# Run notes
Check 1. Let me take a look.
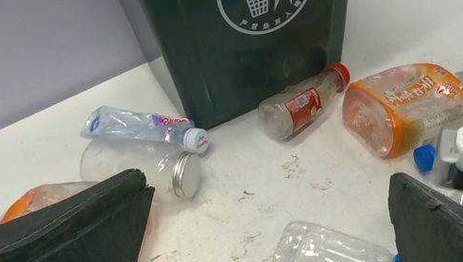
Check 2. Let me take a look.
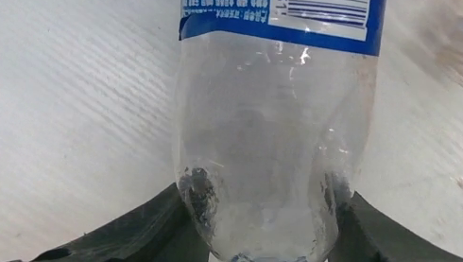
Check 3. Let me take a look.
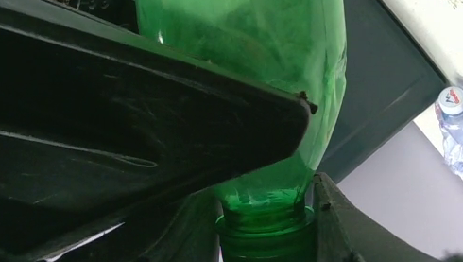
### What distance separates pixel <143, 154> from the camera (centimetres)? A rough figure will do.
About 9 cm

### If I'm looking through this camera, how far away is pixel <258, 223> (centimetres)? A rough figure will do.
About 11 cm

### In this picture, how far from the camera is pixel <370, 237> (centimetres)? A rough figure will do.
About 8 cm

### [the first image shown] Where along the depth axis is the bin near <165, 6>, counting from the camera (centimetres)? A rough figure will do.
About 43 cm

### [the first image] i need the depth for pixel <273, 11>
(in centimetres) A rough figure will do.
About 49 cm

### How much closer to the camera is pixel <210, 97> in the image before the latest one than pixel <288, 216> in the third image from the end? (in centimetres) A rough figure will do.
36 cm

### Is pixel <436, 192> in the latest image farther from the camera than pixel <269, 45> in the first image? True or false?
True

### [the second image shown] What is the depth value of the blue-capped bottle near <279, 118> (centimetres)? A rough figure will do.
About 10 cm

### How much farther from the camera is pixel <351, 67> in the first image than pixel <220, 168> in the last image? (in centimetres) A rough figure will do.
53 cm

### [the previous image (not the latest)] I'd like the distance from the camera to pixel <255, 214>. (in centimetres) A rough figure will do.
About 10 cm

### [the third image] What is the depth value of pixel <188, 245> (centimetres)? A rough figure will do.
About 9 cm

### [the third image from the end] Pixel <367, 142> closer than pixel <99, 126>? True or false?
True

